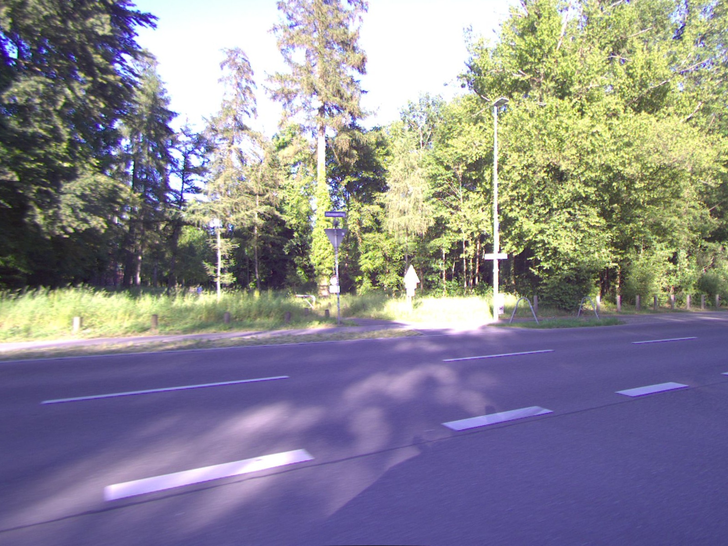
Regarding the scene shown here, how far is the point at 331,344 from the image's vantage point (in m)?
9.79

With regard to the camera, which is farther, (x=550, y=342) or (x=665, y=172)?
(x=665, y=172)

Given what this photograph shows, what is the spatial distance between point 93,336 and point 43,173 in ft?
23.3

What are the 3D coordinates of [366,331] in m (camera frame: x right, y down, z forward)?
(0.09, 1.50, 11.89)

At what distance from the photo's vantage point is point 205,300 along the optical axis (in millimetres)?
14538

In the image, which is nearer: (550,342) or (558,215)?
(550,342)

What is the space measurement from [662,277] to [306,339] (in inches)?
1016

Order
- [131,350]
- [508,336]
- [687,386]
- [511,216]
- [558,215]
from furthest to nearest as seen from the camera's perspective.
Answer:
[511,216] > [558,215] > [508,336] > [131,350] > [687,386]

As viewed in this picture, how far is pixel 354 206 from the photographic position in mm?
41690

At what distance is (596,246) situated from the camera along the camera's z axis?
2034 centimetres

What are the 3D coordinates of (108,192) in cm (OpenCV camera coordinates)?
(-996, -303, 1780)

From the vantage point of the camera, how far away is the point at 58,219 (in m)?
15.2

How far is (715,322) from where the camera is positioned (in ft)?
53.2

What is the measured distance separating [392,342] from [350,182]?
125ft

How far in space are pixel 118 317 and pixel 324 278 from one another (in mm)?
18396

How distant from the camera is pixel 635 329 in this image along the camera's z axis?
13.8m

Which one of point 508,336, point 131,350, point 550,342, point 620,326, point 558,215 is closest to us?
point 131,350

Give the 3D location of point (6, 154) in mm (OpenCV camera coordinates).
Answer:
(-10976, -3478, 14144)

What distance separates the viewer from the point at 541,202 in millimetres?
21328

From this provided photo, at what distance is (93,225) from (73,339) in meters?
7.71

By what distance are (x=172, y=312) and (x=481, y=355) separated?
10.0 metres

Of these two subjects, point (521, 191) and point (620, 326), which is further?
point (521, 191)

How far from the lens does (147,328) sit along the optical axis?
1270cm
